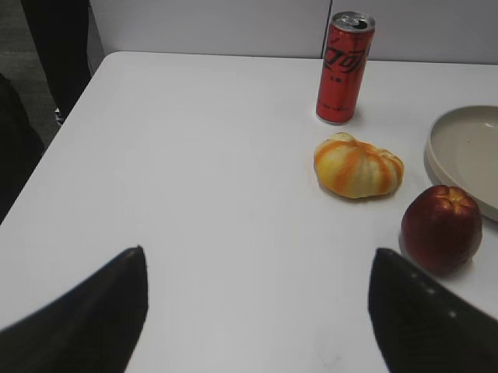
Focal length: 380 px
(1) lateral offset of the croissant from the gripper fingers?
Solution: right by 4.2 in
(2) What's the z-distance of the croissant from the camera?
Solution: approximately 16.2 in
